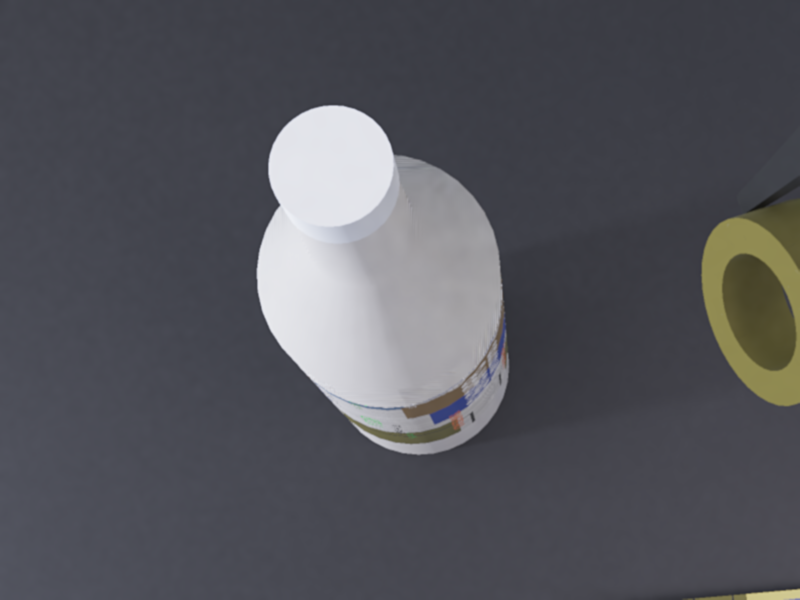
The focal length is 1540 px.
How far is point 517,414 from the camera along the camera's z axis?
2.149 ft

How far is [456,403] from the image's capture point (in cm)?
54.5

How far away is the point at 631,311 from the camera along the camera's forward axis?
0.660m

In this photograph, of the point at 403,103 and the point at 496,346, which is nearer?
the point at 496,346

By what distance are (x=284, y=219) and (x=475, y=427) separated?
0.650 ft

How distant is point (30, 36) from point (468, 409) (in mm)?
286

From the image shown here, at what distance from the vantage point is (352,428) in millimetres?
660

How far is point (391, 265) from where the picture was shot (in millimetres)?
418

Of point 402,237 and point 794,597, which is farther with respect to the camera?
point 794,597

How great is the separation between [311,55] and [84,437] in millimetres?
197

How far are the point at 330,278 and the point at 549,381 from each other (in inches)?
9.73

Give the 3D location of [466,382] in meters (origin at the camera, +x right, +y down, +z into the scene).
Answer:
(0.022, 0.028, 0.520)

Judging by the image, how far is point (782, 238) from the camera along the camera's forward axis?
15.10 inches

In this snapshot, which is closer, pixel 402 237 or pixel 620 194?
pixel 402 237

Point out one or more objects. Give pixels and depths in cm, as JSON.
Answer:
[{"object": "bottle", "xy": [383, 284], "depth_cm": 42.9}]

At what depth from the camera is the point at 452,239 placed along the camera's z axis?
0.450 meters

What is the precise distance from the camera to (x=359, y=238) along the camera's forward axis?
0.381 metres

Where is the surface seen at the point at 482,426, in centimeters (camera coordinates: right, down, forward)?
(3.5, 5.3, 65.0)
